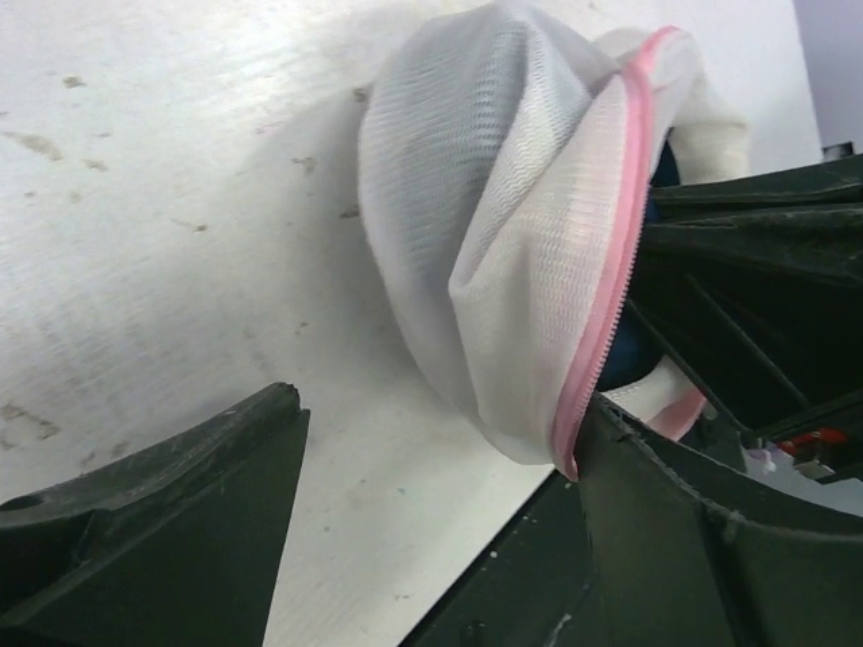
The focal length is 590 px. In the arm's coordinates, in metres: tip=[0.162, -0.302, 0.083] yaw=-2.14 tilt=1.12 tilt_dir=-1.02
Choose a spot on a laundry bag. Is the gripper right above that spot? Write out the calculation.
Laundry bag: at (518, 124)
Going straight down, the gripper lands at: (433, 396)
Gap right in the image ≈ -0.002 m
Gap up in the image ≈ 0.062 m
Image right, in the arm's axes = (cos(yaw), sin(yaw)) = (cos(-2.14), sin(-2.14)) = (-0.539, -0.842)
Image up, in the arm's axes = (-sin(yaw), cos(yaw)) = (0.842, -0.539)
Move = gap right * image right + gap up * image up = -0.002 * (-0.539, -0.842) + 0.062 * (0.842, -0.539) = (0.053, -0.032) m
New position = tip + move = (0.162, -0.302) + (0.053, -0.032) = (0.215, -0.334) m
Length of the move = sqrt(0.053^2 + (-0.032)^2) = 0.062 m
Lined up (within 0.02 m)? 0.062 >= 0.02, so no
